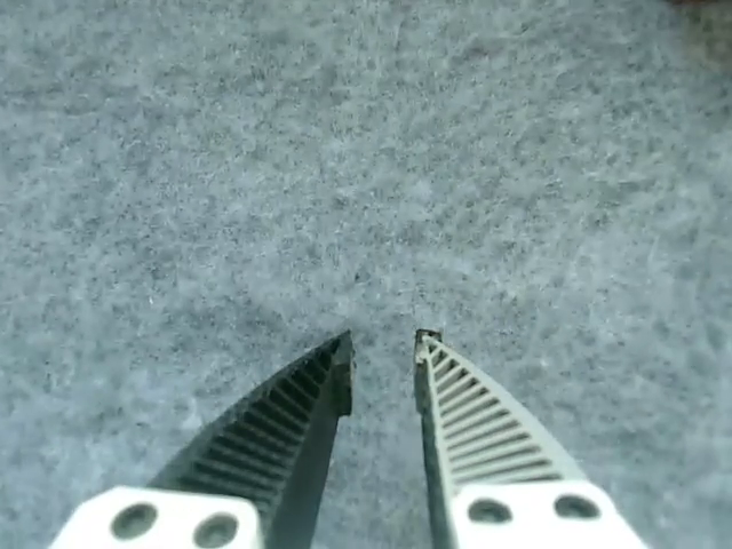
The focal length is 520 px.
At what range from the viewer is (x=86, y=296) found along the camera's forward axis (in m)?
0.15

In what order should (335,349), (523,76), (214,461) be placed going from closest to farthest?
1. (214,461)
2. (335,349)
3. (523,76)

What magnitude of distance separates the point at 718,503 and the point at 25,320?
0.19 metres

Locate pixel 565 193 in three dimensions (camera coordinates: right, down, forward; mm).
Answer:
(56, -22, 144)

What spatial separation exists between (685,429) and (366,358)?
8.0 centimetres

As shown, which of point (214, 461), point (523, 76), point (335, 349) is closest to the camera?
point (214, 461)

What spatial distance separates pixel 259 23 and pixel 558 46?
0.311 ft

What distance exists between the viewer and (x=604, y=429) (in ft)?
0.42

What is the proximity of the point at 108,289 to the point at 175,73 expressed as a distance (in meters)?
0.07

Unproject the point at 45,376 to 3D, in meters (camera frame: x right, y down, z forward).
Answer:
(-0.093, 0.030, 0.150)

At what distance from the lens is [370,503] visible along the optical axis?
132mm

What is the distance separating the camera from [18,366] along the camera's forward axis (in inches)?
5.99

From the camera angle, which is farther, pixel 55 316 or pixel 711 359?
pixel 55 316

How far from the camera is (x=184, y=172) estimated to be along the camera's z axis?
0.16 metres

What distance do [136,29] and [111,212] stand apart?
0.214 ft

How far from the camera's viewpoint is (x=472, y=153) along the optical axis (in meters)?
0.15

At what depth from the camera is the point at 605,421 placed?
0.424 ft

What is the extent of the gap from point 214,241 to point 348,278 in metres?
0.04

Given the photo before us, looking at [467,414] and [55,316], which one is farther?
[55,316]

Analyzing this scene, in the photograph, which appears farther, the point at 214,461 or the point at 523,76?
the point at 523,76

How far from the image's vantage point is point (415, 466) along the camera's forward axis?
13.2 cm

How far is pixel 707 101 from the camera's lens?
14.6 cm

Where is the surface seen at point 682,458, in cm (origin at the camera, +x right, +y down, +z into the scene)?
(7.7, 4.5, 12.5)
